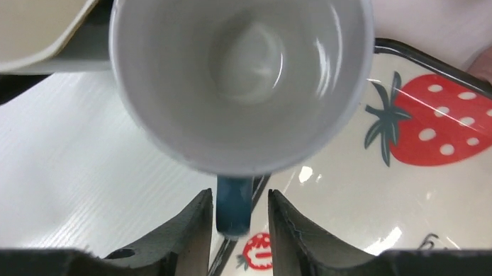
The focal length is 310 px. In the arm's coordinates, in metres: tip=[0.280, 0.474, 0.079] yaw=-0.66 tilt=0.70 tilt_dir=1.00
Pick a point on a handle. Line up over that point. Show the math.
Handle: at (235, 202)
Where the gripper would land: (239, 195)
Error right in the image ≈ 0.000 m
Error up in the image ≈ 0.005 m, after correcting for the viewing angle (in raw pixels, the point is below the landing spot)
Image right, in the arm's axes = (cos(yaw), sin(yaw)) = (cos(-0.66), sin(-0.66)) = (0.790, -0.613)
Image up, in the arm's axes = (-sin(yaw), cos(yaw)) = (0.613, 0.790)
Move = error right × image right + error up × image up = 0.000 × (0.790, -0.613) + 0.005 × (0.613, 0.790) = (0.003, 0.004) m
Target = tip + move = (0.280, 0.474) + (0.003, 0.004) = (0.283, 0.478) m
Length of the move = √(0.003² + 0.004²) = 0.005 m
Already lined up (within 0.02 m)? 0.005 < 0.02, so yes
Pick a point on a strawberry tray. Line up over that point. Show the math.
Strawberry tray: at (440, 110)
Where the gripper would land: (239, 195)
Error right in the image ≈ 0.119 m
Error up in the image ≈ 0.041 m
Image right, in the arm's axes = (cos(yaw), sin(yaw)) = (cos(-0.66), sin(-0.66)) = (0.790, -0.613)
Image up, in the arm's axes = (-sin(yaw), cos(yaw)) = (0.613, 0.790)
Move = error right × image right + error up × image up = 0.119 × (0.790, -0.613) + 0.041 × (0.613, 0.790) = (0.119, -0.041) m
Target = tip + move = (0.280, 0.474) + (0.119, -0.041) = (0.399, 0.433) m
Length of the move = √(0.119² + (-0.041)²) = 0.126 m
Already lined up (within 0.02 m)? 0.126 ≥ 0.02, so no
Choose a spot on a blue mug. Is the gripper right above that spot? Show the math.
Blue mug: at (242, 68)
Where the gripper would land: (239, 195)
Error right in the image ≈ -0.003 m
Error up in the image ≈ 0.066 m
Image right, in the arm's axes = (cos(yaw), sin(yaw)) = (cos(-0.66), sin(-0.66)) = (0.790, -0.613)
Image up, in the arm's axes = (-sin(yaw), cos(yaw)) = (0.613, 0.790)
Move = error right × image right + error up × image up = -0.003 × (0.790, -0.613) + 0.066 × (0.613, 0.790) = (0.038, 0.054) m
Target = tip + move = (0.280, 0.474) + (0.038, 0.054) = (0.318, 0.528) m
Length of the move = √(0.038² + 0.054²) = 0.066 m
Lined up (within 0.02 m)? 0.066 ≥ 0.02, so no
